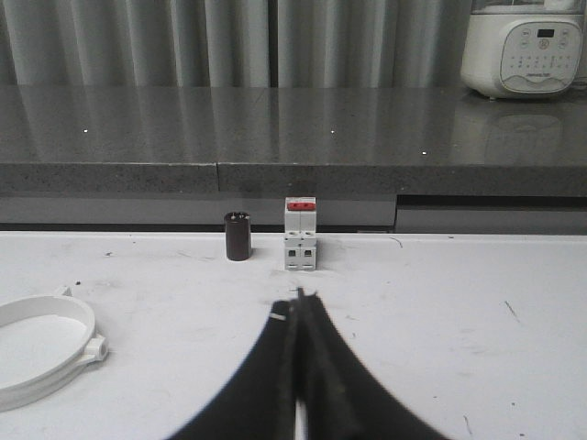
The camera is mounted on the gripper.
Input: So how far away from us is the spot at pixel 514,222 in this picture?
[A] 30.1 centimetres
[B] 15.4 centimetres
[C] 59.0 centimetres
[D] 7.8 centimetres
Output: C
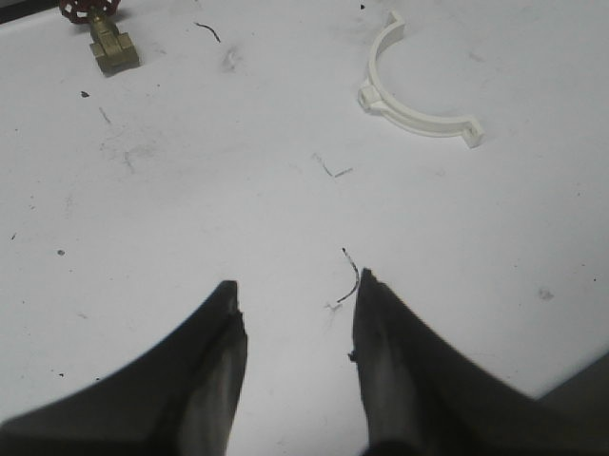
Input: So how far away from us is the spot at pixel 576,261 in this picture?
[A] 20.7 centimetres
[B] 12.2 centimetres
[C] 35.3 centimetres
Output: C
